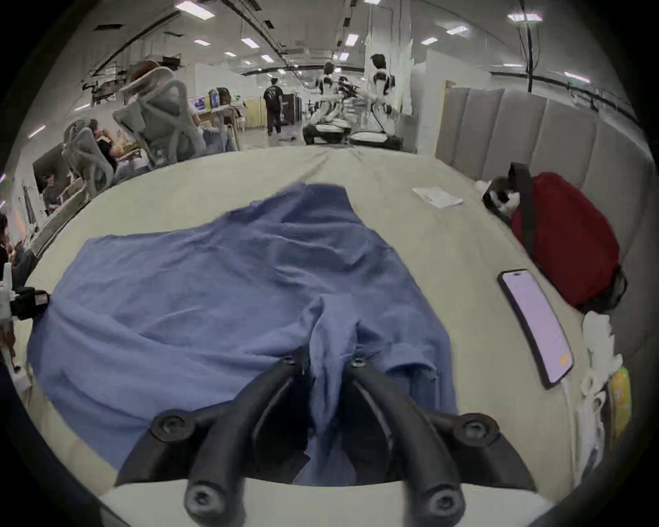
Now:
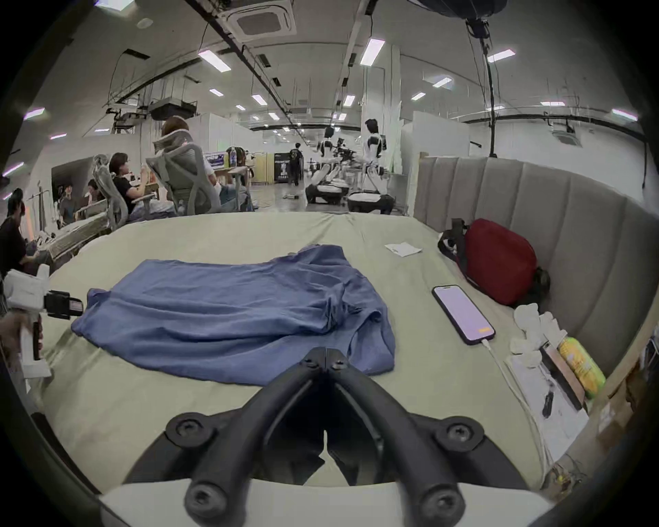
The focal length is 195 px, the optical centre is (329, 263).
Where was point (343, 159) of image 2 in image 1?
[345, 96]
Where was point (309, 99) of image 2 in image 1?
[306, 39]
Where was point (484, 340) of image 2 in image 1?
[563, 378]
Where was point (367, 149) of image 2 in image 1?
[372, 86]
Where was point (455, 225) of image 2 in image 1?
[516, 173]
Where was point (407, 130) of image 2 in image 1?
[419, 70]
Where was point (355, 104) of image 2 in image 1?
[358, 44]
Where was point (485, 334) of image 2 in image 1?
[565, 368]
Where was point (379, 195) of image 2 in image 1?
[386, 135]
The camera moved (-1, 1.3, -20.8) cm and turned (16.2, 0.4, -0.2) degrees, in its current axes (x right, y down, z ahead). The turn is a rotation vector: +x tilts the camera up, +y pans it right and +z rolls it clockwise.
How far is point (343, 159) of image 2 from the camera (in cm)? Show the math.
In image 1: (345, 96)
Lens distortion: too large to triangulate
Depth by eye ≈ 309.3 cm
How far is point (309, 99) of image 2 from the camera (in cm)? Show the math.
In image 1: (306, 39)
Lens distortion: too large to triangulate
Depth by eye ≈ 534.2 cm
